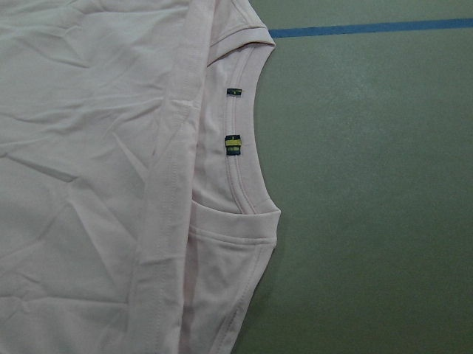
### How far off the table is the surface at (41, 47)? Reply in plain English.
It's 0 mm up.

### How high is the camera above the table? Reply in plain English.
It's 233 mm up.

